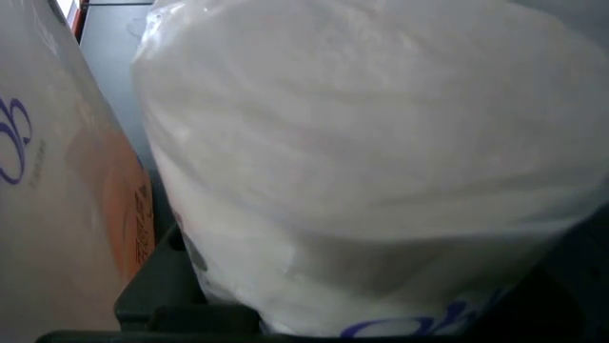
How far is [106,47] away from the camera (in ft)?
1.167

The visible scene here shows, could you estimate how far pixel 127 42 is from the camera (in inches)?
14.52

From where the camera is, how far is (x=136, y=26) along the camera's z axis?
15.78 inches

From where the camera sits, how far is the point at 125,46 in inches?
14.28

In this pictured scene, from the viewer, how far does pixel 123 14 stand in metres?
0.418

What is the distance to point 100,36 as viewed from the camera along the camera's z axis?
0.371 meters
